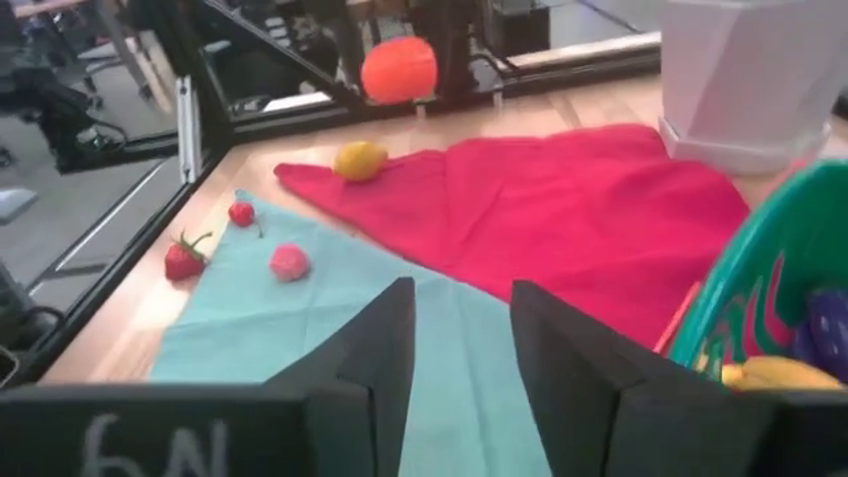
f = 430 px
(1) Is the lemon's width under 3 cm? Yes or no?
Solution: no
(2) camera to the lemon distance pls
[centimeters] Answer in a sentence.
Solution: It's about 46.1 cm away.
